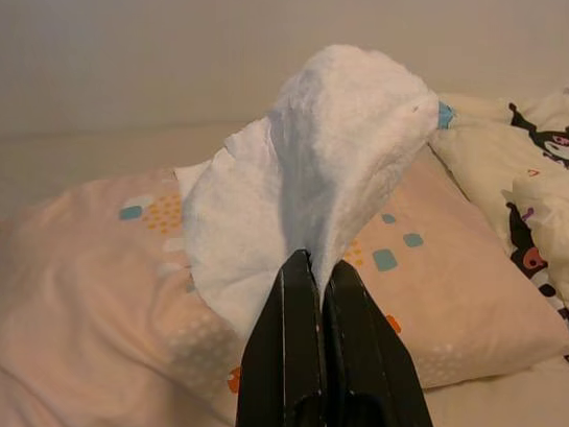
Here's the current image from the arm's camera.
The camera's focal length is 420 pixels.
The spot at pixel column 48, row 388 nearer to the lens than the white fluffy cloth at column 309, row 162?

no

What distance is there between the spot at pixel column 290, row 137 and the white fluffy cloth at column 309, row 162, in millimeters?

21 mm

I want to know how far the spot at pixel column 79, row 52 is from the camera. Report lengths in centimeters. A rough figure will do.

83 cm

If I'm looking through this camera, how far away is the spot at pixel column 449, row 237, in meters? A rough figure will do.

0.48 m

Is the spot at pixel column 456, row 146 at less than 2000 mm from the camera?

yes

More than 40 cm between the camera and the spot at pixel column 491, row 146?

yes

